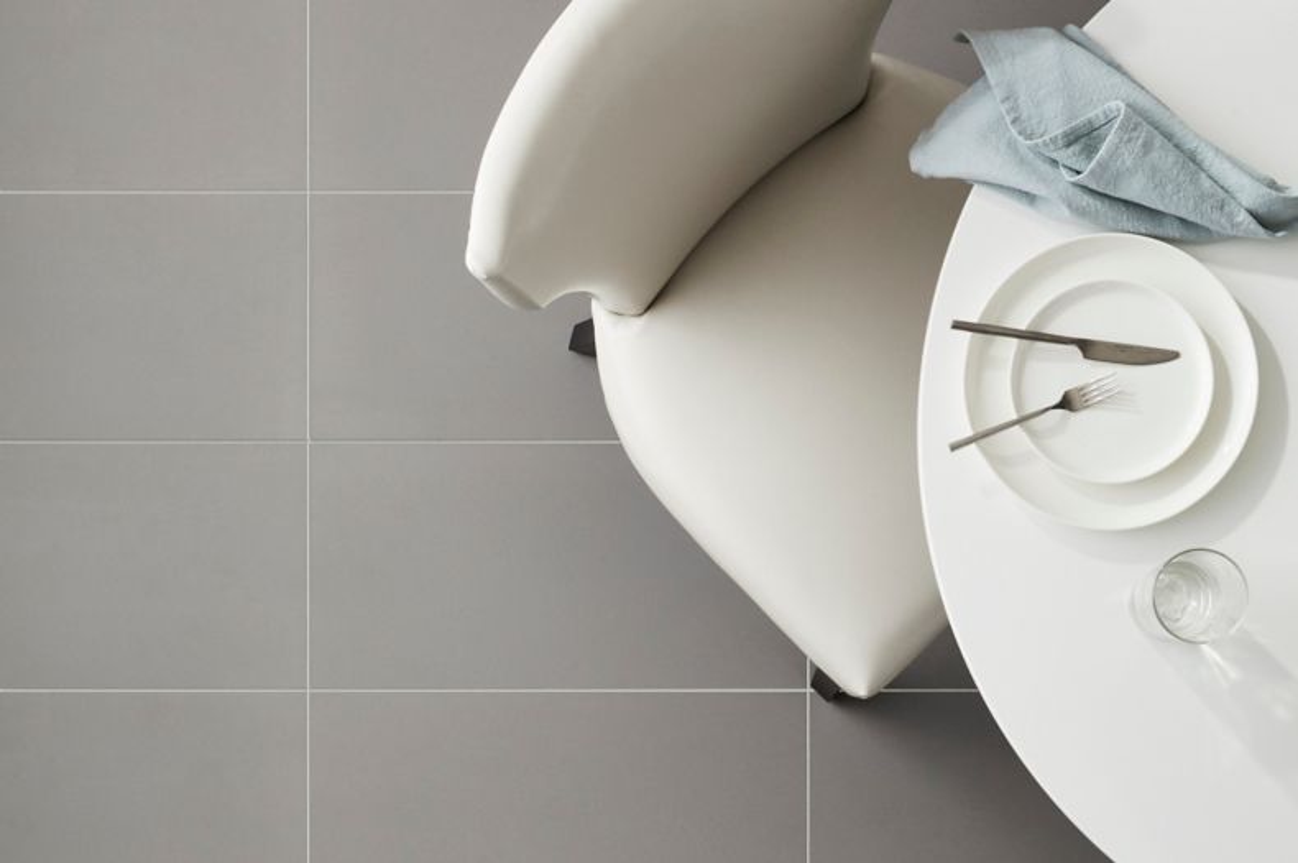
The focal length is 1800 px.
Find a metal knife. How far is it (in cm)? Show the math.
Location: (1080, 344)
Endpoints: (952, 323), (1178, 355)
Size in pixels = √((1178 − 952)² + (355 − 323)²) = 228 px
True size ≈ 20.7 cm
Distance = focal length × true size / size in pixels = 1800 × 20.7 / 228 = 163.4 cm
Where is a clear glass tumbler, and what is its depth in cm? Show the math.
Location: (1193, 597)
Endpoints: (1134, 609), (1247, 587)
Size in pixels = √((1247 − 1134)² + (609 − 587)²) = 115 px
True size ≈ 10.2 cm
Distance = focal length × true size / size in pixels = 1800 × 10.2 / 115 = 159.7 cm
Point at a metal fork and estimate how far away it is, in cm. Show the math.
Location: (1065, 403)
Endpoints: (952, 446), (1116, 383)
Size in pixels = √((1116 − 952)² + (446 − 383)²) = 176 px
True size ≈ 16.0 cm
Distance = focal length × true size / size in pixels = 1800 × 16.0 / 176 = 163.6 cm
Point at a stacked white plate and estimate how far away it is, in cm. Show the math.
Location: (1152, 401)
Endpoints: (1100, 526), (1129, 237)
Size in pixels = √((1129 − 1100)² + (526 − 237)²) = 290 px
True size ≈ 26.4 cm
Distance = focal length × true size / size in pixels = 1800 × 26.4 / 290 = 163.9 cm
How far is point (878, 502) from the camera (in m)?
1.917
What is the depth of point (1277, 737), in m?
1.596
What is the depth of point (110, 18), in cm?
253.9
